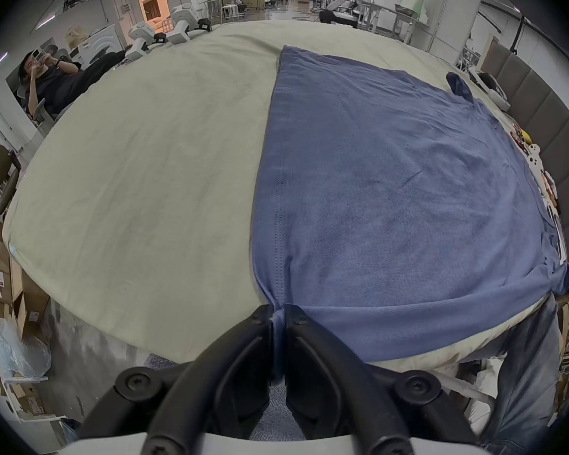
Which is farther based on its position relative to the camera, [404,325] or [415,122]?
[415,122]

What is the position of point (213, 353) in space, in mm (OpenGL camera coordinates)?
(-27, -49, -61)

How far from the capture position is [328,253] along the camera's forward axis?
0.426 feet

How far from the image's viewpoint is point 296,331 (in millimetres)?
78

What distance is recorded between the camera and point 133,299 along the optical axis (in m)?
0.108

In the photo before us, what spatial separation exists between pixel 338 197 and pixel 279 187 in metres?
0.046

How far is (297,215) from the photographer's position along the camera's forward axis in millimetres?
137

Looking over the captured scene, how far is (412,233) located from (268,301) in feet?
0.414

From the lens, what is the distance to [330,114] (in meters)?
0.184

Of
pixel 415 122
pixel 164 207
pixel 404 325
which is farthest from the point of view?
pixel 415 122

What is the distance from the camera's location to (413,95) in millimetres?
235

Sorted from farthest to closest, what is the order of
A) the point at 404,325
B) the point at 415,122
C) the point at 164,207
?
the point at 415,122 > the point at 164,207 > the point at 404,325

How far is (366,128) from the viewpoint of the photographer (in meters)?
0.178

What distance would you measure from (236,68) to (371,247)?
1.077 feet

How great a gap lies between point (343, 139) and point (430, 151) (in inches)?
4.57

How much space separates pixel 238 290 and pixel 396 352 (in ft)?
0.414

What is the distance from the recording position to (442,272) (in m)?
0.127

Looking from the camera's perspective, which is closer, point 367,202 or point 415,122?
point 367,202

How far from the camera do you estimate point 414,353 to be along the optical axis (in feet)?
0.354

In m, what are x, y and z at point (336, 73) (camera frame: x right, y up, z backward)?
(0.086, 0.247, -0.238)

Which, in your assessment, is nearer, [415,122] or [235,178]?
[235,178]

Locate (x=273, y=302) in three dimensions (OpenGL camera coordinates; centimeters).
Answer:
(-0.7, -4.6, -11.1)

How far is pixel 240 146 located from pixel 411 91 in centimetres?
32.9
